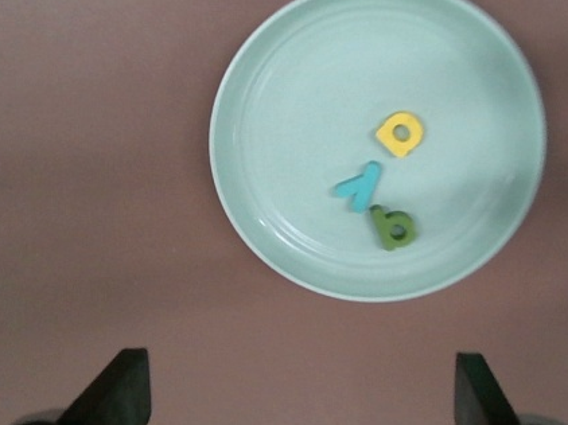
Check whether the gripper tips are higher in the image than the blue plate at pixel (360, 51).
no
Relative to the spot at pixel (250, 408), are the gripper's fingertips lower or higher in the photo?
higher
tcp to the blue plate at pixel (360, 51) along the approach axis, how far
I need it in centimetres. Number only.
16.0
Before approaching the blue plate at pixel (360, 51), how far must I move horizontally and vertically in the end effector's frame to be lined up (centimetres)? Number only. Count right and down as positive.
2.3, -11.5
